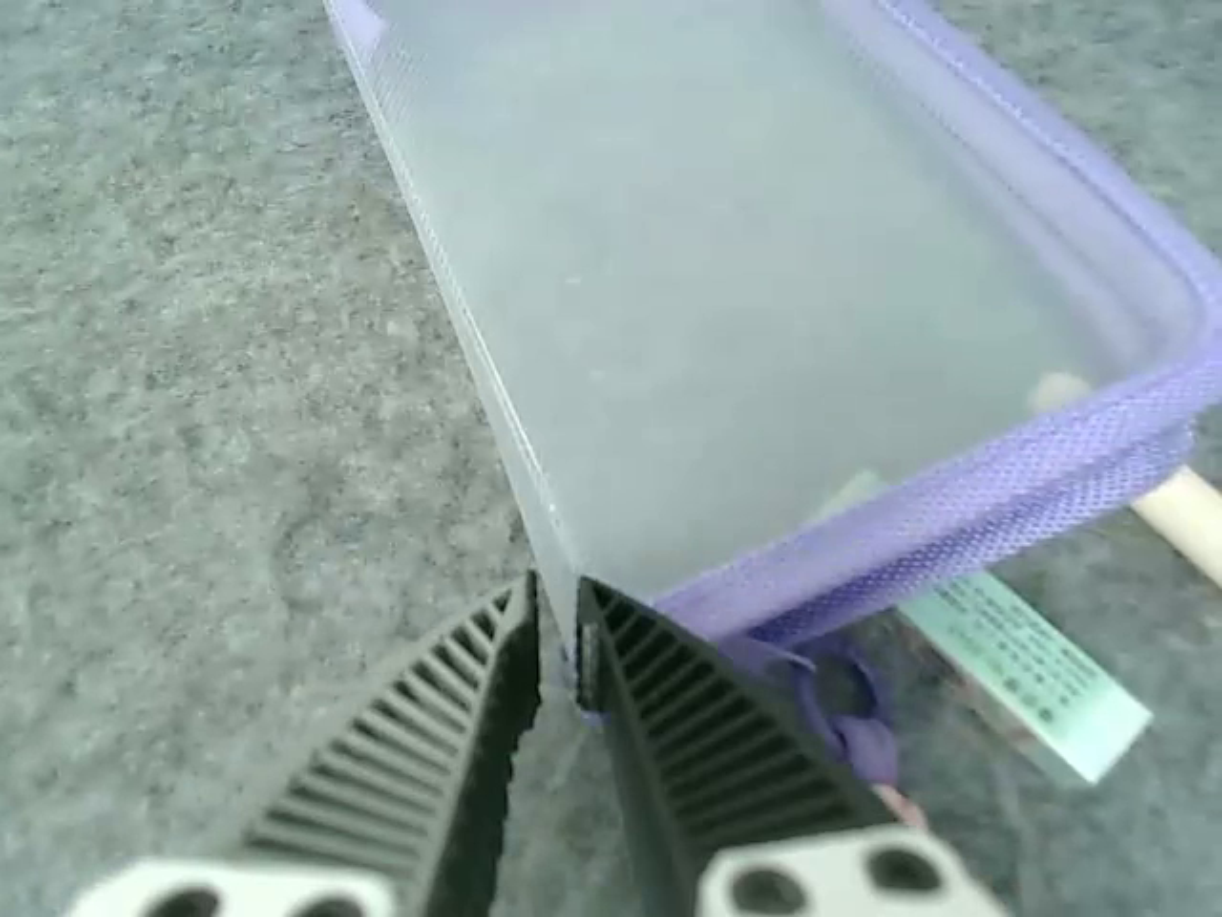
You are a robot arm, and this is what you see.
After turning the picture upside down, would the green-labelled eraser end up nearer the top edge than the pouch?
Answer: yes
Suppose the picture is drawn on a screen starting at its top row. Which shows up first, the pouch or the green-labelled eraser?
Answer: the pouch
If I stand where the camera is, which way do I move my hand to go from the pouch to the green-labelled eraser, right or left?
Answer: right
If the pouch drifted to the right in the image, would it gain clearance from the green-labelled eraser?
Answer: no
